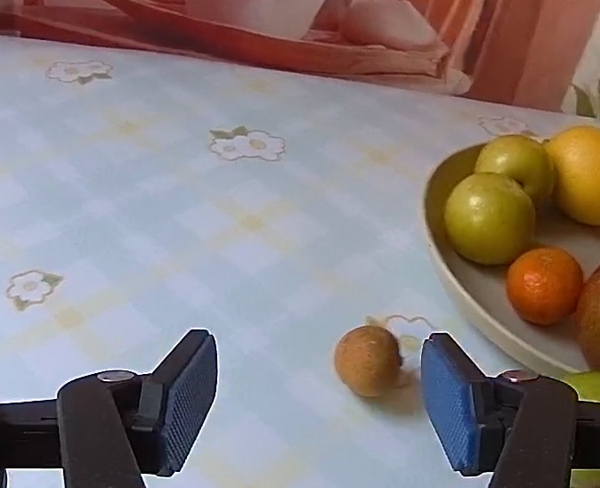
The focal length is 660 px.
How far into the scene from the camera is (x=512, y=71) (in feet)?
1.991

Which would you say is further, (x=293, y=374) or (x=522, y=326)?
(x=522, y=326)

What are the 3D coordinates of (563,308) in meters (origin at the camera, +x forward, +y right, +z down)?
(0.288, 0.120, 0.031)

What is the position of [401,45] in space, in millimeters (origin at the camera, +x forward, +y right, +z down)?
(571, 90, -175)

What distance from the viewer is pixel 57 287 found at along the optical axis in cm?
27.8

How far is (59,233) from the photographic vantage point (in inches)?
11.93

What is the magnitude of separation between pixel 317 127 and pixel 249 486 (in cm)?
25.0

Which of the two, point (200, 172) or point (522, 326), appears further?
point (200, 172)

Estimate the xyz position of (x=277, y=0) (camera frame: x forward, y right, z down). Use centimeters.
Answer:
(53.9, -2.0, -20.5)

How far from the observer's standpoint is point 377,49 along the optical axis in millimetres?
572

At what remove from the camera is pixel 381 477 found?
0.770 ft

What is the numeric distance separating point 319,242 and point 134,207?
94mm

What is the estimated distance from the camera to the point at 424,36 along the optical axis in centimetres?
56.8

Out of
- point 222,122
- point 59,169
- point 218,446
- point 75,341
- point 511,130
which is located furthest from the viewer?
point 511,130

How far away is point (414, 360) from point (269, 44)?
1.205ft

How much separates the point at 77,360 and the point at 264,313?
0.083m

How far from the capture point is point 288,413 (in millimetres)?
251

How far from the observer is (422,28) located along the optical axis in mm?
563

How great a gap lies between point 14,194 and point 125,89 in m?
0.126

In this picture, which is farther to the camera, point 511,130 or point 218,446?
point 511,130

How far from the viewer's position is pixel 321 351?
0.911 ft

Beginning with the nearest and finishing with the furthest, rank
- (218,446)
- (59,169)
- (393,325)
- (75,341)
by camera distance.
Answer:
(218,446)
(75,341)
(393,325)
(59,169)

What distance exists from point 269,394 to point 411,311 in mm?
84
